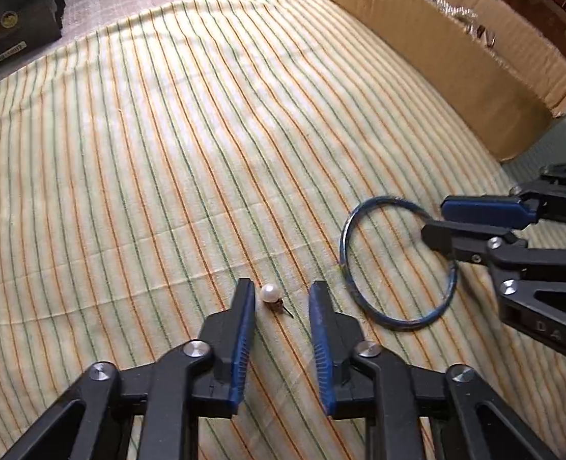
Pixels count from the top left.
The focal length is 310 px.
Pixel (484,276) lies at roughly 155 mm from the camera.
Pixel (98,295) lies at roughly 124 mm from the camera.
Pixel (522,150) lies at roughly 167 mm from the camera.
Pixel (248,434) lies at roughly 113 mm from the camera.
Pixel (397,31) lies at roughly 199 mm from the camera.
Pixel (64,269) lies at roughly 125 mm from the camera.
